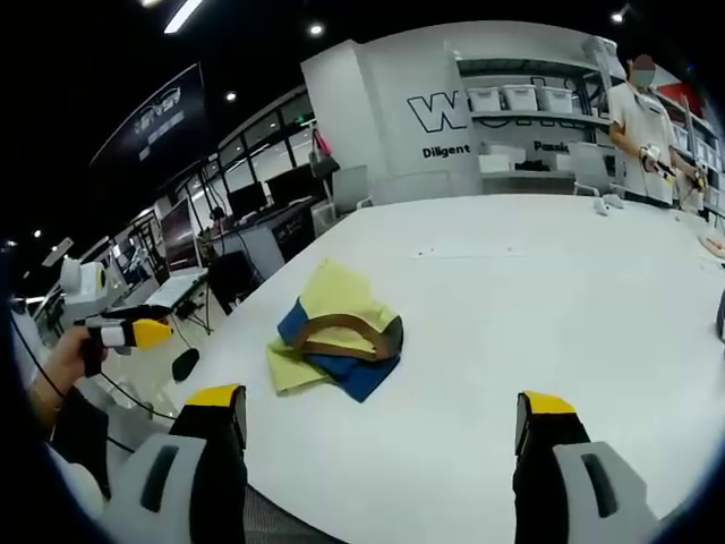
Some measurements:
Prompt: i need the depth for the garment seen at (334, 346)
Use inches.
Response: Close to 13.9 in.

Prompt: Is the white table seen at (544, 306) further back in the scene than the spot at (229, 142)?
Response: no

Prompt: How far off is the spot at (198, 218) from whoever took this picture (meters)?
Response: Estimated at 4.627 m.

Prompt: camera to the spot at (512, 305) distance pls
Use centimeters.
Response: Approximately 36.0 cm.

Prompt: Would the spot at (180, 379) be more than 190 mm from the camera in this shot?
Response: yes

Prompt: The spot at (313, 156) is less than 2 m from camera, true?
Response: no

